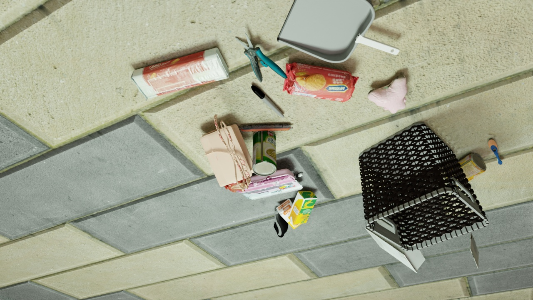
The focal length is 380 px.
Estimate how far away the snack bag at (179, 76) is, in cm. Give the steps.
Edge pixels: (137, 85), (225, 62)
Real size ≈ 21.6 cm
Size in the image = √((225 - 137)² + (85 - 62)²) = 91 px
Depth = focal length · real size / size in the image = 380 · 21.6 / 91 = 90.2 cm
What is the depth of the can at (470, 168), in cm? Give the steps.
Edge pixels: (463, 171), (482, 158)
Real size ≈ 7.2 cm
Size in the image = √((482 - 463)² + (171 - 158)²) = 23 px
Depth = focal length · real size / size in the image = 380 · 7.2 / 23 = 119.0 cm
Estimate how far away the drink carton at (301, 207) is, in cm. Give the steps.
Edge pixels: (309, 190), (293, 227)
Real size ≈ 14.1 cm
Size in the image = √((309 - 293)² + (227 - 190)²) = 40 px
Depth = focal length · real size / size in the image = 380 · 14.1 / 40 = 133.9 cm
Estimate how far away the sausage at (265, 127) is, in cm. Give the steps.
Edge pixels: (238, 128), (291, 126)
Real size ≈ 14.8 cm
Size in the image = √((291 - 238)² + (128 - 126)²) = 53 px
Depth = focal length · real size / size in the image = 380 · 14.8 / 53 = 106.1 cm
